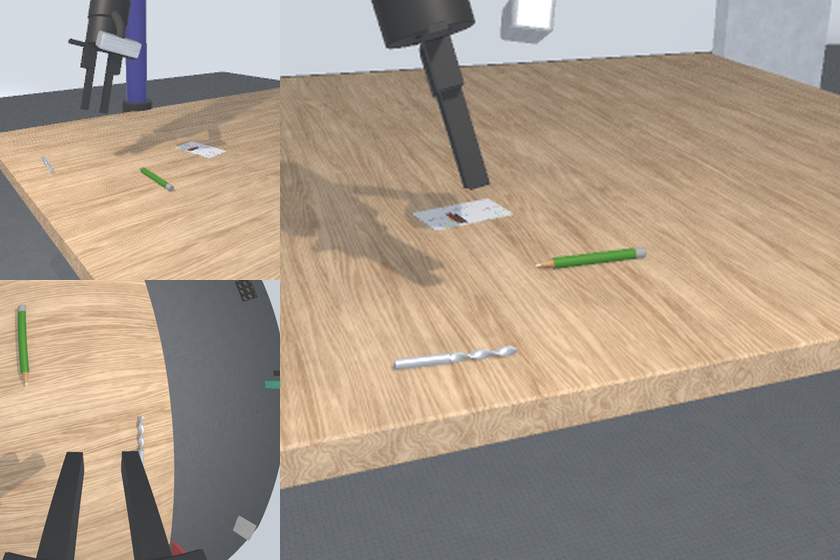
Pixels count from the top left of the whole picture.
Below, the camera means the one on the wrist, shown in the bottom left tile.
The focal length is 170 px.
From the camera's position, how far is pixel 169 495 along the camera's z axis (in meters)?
0.281

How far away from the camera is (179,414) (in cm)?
118.3

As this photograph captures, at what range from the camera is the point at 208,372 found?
1.299 metres

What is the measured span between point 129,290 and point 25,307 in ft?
0.473

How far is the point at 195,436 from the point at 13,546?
1.307m

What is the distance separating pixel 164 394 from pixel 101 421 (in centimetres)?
9.9

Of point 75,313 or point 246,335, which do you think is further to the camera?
point 246,335

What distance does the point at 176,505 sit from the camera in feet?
4.376

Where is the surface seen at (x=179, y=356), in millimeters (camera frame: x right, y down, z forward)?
(292, -438, 1127)

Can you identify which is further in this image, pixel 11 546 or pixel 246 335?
pixel 246 335

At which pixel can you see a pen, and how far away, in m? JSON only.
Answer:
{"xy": [22, 342], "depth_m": 0.135}

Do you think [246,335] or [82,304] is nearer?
[82,304]

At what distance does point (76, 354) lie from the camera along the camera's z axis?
176mm

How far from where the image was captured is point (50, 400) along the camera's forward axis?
16.8 cm

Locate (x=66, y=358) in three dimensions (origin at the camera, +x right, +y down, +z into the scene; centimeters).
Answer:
(-8.1, -7.0, 17.1)

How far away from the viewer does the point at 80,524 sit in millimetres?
206

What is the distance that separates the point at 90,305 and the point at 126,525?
33.2 cm

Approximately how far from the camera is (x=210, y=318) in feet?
4.222
